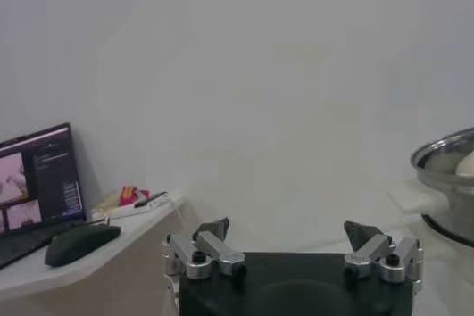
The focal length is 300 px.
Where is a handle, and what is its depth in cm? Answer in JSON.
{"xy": [416, 199], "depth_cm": 31.6}
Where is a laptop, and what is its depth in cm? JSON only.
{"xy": [36, 197], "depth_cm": 73.5}
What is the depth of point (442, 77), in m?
0.606
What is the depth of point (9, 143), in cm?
75.5
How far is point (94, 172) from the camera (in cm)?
74.4
